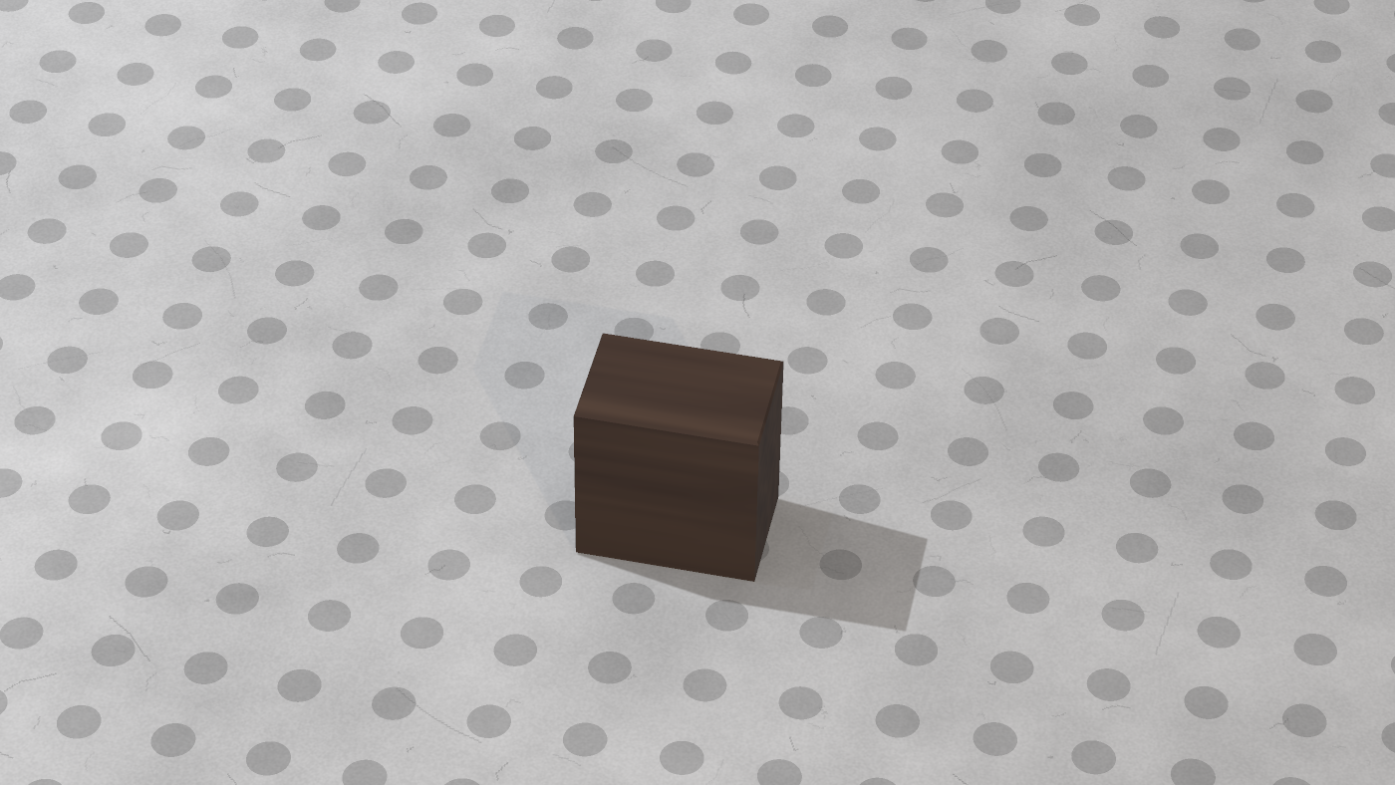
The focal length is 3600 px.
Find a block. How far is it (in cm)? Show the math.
Position in the image: (678, 456)
Endpoints: (659, 565), (693, 348)
Span in the image = √((693 − 659)² + (565 − 348)²) = 220 px
Actual span ≈ 5.1 cm
Distance from the camera = focal length × actual span ÷ span in the image = 3600 × 5.1 ÷ 220 = 83.5 cm
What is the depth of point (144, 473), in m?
0.844
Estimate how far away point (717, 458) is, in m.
0.796
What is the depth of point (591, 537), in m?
0.822
